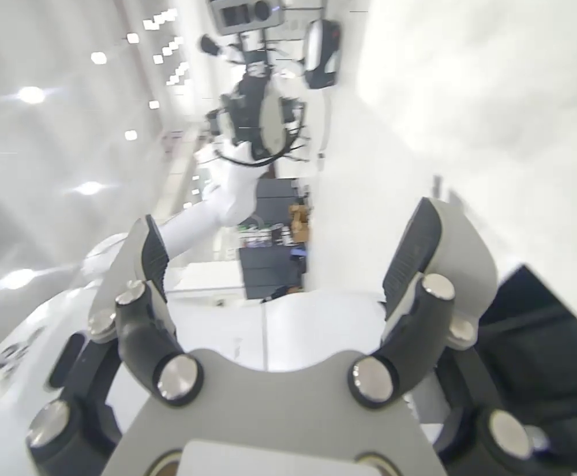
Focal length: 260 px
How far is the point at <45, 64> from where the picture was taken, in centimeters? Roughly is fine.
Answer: 384 centimeters
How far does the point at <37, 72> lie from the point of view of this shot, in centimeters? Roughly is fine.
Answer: 374 centimeters
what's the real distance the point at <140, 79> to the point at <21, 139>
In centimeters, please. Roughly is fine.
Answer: 352 centimeters
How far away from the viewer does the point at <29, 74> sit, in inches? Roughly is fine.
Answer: 143 inches
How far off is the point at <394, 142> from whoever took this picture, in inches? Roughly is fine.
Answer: 67 inches
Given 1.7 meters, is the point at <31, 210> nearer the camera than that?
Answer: no
